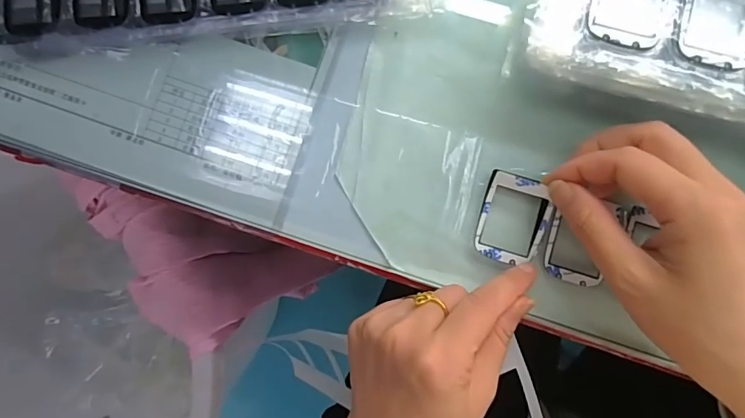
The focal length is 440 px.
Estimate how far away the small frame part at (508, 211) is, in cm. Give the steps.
Endpoints: (526, 177), (500, 262)
Physical size ~ 5.1 cm
Size in the image = sqrt((526 - 500)**2 + (262 - 177)**2) = 89 px
Depth = focal length * physical size / size in the image = 440 * 5.1 / 89 = 25.2 cm
